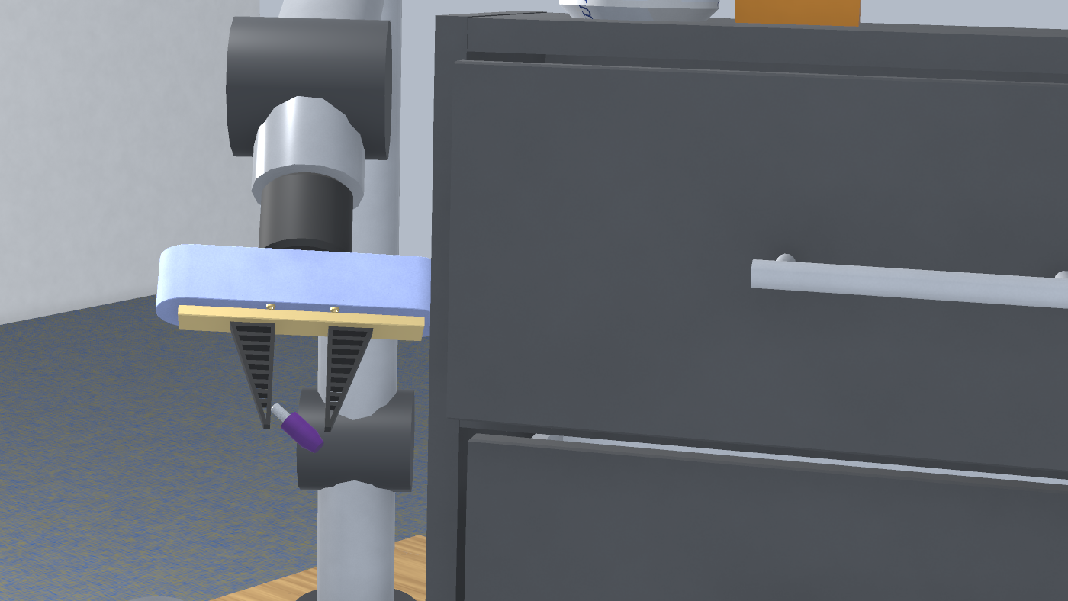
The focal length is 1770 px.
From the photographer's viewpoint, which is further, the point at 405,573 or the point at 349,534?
the point at 405,573

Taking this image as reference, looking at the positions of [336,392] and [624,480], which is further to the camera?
[336,392]

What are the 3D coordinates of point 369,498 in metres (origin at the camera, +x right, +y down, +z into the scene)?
(-0.129, 0.155, 1.389)

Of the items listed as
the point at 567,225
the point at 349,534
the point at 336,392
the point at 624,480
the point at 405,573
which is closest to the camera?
the point at 567,225

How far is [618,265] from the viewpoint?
0.723m

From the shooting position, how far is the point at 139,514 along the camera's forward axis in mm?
3766

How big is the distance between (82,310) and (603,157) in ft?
17.922

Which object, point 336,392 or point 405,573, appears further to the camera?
point 405,573

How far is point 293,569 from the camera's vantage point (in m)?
3.448

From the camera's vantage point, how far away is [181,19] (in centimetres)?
623.6

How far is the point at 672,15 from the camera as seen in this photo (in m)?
0.796

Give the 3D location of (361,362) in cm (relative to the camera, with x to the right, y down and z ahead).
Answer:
(-13.3, 4.8, 136.6)

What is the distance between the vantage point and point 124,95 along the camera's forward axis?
19.820 feet

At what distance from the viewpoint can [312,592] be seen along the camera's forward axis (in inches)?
57.50

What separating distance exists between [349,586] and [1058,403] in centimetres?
81.2

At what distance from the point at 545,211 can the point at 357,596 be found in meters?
0.741

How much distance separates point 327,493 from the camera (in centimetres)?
139.4

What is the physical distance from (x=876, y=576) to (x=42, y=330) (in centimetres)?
515.1

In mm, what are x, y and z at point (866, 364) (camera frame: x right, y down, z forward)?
(133, 26, 706)

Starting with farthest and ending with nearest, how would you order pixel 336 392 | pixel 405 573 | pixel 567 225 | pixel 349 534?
1. pixel 405 573
2. pixel 349 534
3. pixel 336 392
4. pixel 567 225

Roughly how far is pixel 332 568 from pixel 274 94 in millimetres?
530

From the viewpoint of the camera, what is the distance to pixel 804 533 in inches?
29.94

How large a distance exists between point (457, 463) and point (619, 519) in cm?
8.0
